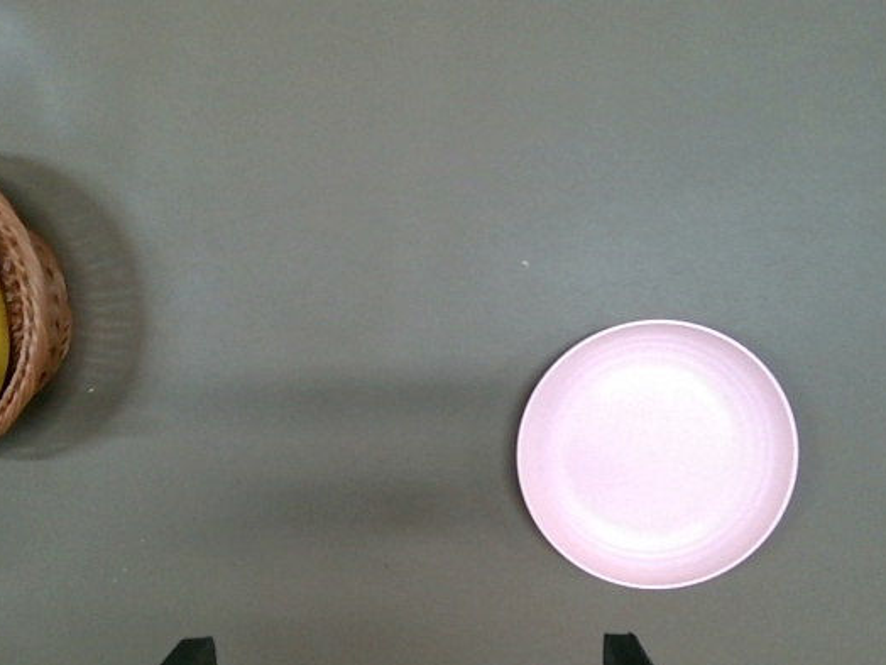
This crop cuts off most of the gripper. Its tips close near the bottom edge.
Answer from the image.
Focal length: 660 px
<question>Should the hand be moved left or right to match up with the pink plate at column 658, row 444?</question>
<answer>right</answer>
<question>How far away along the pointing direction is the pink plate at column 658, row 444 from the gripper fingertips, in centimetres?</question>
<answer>31.8</answer>
